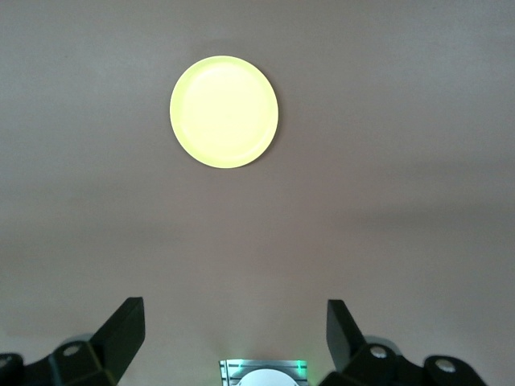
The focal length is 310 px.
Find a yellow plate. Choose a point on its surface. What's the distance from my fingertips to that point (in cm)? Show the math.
Where the fingertips would meet: pixel (239, 307), depth ≈ 16.4 cm
Yellow plate: pixel (224, 110), depth ≈ 53.9 cm
Ahead = object depth − fingertip depth = 53.9 − 16.4 = 37.5 cm
Right of the fingertips ≈ -5.1 cm
Down from the fingertips ≈ -20.5 cm
Distance = √(ahead² + right² + down²) = √(37.5² + (-5.1)² + (-20.5)²) = 43.0 cm
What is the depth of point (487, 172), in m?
0.537
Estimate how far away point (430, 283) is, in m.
0.606
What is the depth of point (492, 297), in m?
0.604
